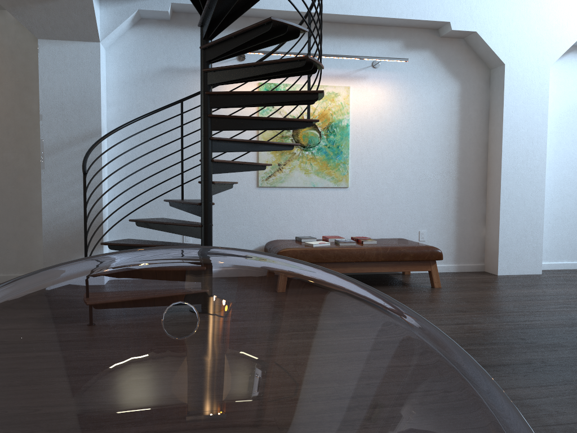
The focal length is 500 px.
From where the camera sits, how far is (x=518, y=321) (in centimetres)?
405

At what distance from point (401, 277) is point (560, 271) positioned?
2.23 metres

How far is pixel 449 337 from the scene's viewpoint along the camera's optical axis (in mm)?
479

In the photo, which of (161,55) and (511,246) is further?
(511,246)

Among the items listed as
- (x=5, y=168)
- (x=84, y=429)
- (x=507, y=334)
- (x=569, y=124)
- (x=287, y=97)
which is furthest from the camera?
(x=569, y=124)

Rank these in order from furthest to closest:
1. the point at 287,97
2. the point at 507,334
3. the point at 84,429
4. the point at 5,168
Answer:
the point at 5,168
the point at 287,97
the point at 507,334
the point at 84,429

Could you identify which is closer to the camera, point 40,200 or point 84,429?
point 84,429

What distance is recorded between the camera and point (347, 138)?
5984mm

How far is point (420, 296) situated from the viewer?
490 centimetres

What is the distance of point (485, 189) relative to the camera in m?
6.34

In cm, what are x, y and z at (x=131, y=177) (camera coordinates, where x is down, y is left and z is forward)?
(-44, 176, 559)

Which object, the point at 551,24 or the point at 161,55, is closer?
the point at 161,55

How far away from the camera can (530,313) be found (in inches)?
169

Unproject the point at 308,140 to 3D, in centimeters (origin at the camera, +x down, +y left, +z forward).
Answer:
(-90, -24, 590)

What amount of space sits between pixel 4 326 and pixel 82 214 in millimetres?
5149

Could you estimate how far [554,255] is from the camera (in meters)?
6.58

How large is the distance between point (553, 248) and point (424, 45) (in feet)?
10.3

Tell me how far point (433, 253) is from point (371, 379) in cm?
501

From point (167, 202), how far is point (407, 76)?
10.6 feet

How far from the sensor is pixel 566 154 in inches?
256

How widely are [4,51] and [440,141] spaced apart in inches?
198

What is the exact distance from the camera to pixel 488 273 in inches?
247

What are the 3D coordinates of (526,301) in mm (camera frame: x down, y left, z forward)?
(806, -2262, 4747)
